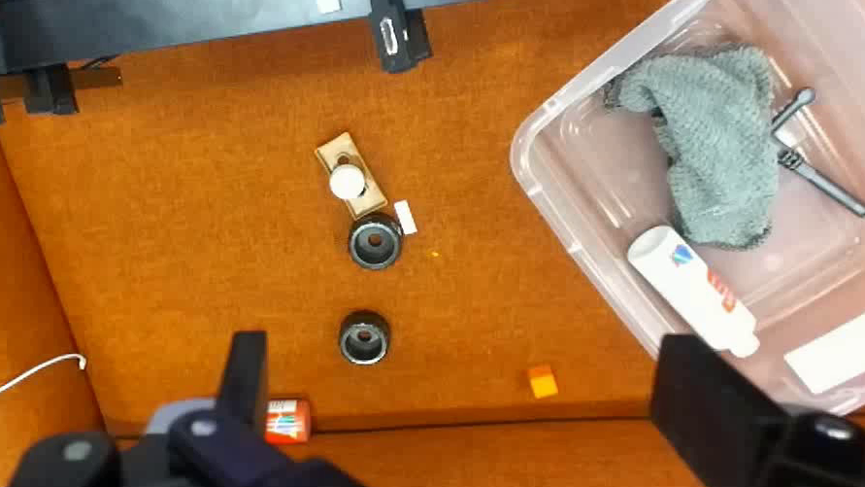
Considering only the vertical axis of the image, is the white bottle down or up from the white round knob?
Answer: Down.
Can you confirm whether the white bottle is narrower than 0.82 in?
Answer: Nope.
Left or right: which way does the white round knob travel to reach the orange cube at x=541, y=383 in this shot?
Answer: Right.
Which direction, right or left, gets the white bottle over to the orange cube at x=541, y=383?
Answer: Left.
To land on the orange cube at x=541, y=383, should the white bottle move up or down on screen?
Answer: Down.
